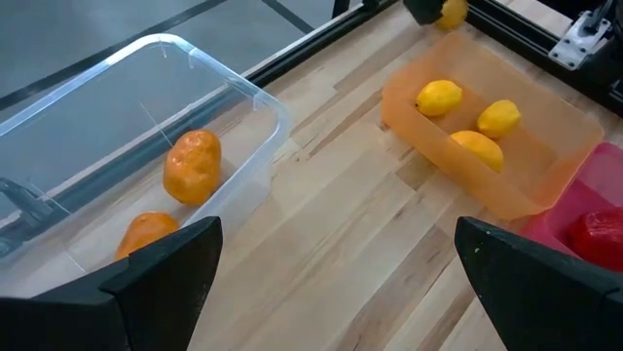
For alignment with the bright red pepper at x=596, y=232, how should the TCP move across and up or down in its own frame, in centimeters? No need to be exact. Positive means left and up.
[-30, -12]
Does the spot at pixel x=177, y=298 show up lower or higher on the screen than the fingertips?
lower
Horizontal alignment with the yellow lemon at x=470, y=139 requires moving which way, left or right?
right
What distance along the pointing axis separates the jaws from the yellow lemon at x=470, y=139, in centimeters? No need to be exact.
31
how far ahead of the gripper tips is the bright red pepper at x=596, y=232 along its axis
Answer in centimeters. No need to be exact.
20
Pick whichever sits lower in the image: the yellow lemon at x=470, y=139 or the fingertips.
the fingertips
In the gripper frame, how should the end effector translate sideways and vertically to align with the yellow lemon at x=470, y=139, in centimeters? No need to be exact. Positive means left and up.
[-20, -4]
